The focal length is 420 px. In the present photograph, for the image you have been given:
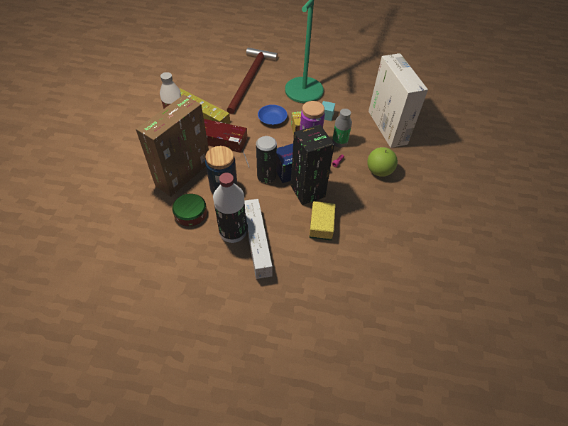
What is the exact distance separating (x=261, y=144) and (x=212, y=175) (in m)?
0.14

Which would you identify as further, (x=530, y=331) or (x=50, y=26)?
(x=50, y=26)

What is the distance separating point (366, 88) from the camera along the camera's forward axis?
1.41 meters

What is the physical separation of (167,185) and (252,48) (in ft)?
2.24

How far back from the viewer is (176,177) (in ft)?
3.58

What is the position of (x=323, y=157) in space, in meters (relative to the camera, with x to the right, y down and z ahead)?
(0.093, -0.132, 0.989)

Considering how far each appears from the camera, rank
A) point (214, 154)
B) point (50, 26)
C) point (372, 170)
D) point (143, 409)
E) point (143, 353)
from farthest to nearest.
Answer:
point (50, 26)
point (372, 170)
point (214, 154)
point (143, 353)
point (143, 409)

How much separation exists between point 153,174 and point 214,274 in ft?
1.05

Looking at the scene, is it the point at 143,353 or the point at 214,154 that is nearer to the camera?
the point at 143,353

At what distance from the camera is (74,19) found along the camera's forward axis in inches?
63.56

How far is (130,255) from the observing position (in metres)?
1.01

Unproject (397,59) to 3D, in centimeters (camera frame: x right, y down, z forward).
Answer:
(31.8, -43.2, 117.3)

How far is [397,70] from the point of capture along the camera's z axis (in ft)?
3.74

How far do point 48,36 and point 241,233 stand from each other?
1163 mm

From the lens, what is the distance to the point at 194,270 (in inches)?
38.91

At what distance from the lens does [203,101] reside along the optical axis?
128.9cm

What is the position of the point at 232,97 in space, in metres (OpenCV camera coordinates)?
(-0.169, -0.378, 1.365)

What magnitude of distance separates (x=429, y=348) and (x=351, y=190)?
452mm

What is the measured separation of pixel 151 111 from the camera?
1315mm

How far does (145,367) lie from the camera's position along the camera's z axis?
2.801 feet

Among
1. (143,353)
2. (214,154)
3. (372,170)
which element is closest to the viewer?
(143,353)

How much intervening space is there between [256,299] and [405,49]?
1.13m
